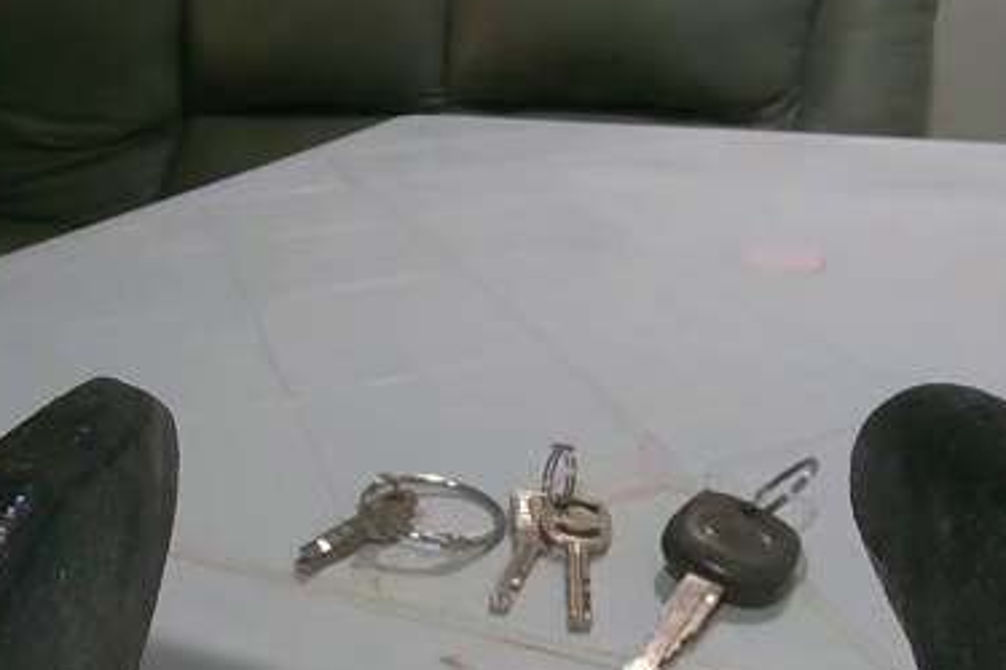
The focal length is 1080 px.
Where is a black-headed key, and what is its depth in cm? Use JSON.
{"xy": [728, 548], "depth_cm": 27.6}
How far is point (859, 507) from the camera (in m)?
0.11
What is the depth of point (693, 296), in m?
0.50
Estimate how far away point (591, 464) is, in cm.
34.0
